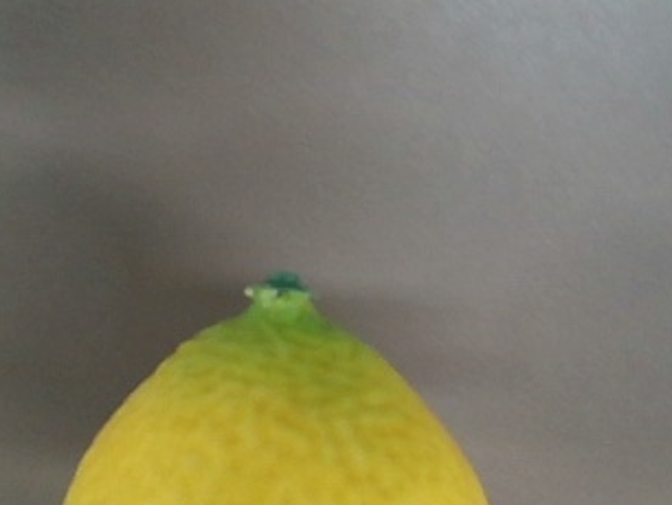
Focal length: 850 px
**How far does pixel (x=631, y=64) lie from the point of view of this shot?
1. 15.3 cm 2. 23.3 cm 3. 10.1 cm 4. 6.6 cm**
2

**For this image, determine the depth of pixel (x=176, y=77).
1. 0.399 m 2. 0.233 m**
2

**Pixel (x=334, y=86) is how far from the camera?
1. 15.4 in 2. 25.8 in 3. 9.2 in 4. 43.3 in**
3

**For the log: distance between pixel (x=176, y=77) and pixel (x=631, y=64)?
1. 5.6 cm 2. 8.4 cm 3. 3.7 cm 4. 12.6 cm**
4

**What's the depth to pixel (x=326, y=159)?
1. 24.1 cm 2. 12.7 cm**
1

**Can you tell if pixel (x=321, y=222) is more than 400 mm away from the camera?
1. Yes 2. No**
2

